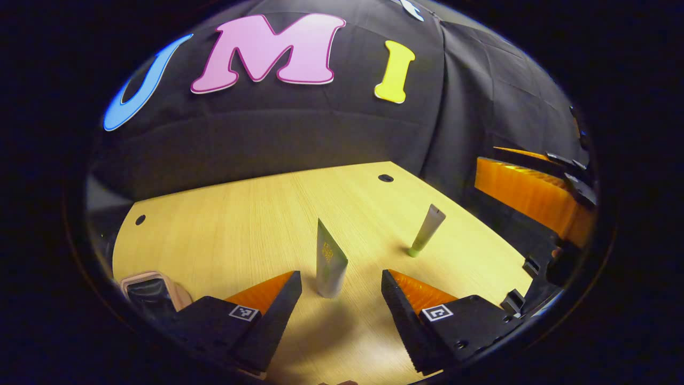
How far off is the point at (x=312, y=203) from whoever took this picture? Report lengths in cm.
42.0cm

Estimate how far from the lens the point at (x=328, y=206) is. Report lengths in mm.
414mm

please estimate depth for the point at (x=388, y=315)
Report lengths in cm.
19.1cm

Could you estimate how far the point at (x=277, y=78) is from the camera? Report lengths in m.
0.297m

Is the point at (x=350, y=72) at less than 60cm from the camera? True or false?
true

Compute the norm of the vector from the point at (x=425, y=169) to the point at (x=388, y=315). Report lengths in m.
0.771m

